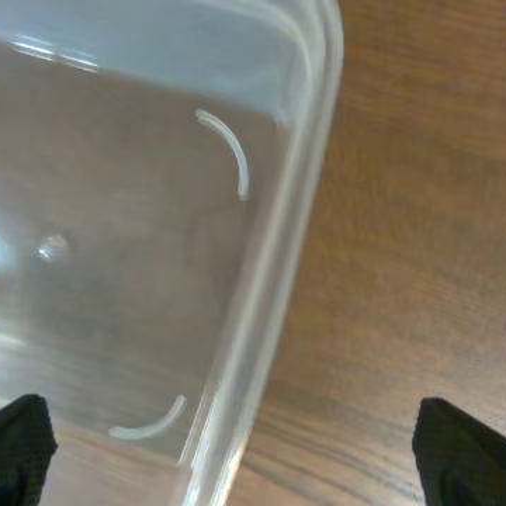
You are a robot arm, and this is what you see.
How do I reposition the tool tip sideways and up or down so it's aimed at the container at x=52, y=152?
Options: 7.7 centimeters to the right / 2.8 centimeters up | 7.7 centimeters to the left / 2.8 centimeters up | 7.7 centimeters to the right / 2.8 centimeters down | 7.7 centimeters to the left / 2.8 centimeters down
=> 7.7 centimeters to the left / 2.8 centimeters up
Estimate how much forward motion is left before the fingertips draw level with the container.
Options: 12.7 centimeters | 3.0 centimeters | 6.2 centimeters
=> 12.7 centimeters
